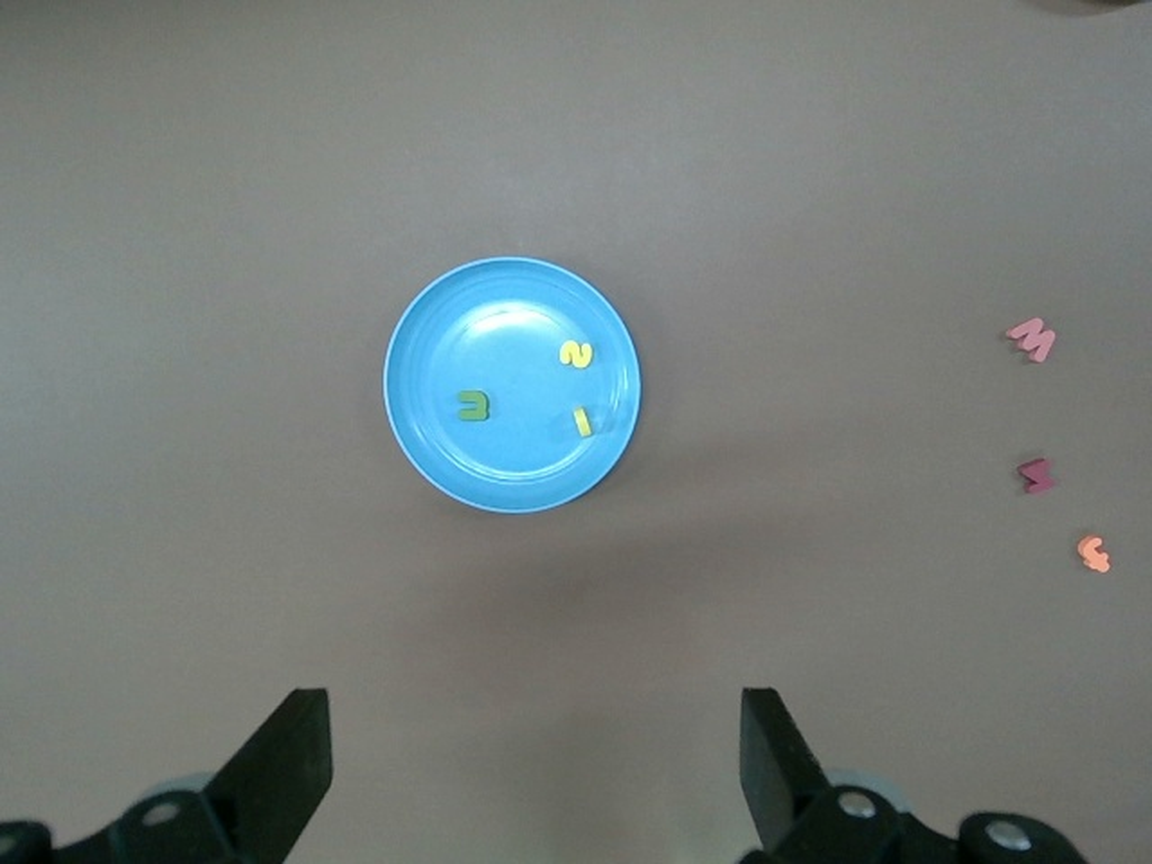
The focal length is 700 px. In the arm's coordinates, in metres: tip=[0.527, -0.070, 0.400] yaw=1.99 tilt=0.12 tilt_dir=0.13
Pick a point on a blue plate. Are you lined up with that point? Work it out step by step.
Blue plate: pixel (510, 364)
Going straight down, the gripper lands at: (586, 414)
Error right in the image ~ -0.060 m
Error up in the image ~ 0.041 m
Image right, in the arm's axes = (cos(yaw), sin(yaw)) = (cos(1.99), sin(1.99)) = (-0.407, 0.913)
Image up, in the arm's axes = (-sin(yaw), cos(yaw)) = (-0.913, -0.407)
Move = error right * image right + error up * image up = -0.060 * (-0.407, 0.913) + 0.041 * (-0.913, -0.407) = (-0.013, -0.071) m
New position = tip + move = (0.527, -0.070) + (-0.013, -0.071) = (0.514, -0.141) m
Length of the move = sqrt((-0.013)**2 + (-0.071)**2) = 0.072 m
Lined up (within 0.02 m)? 0.072 >= 0.02, so no
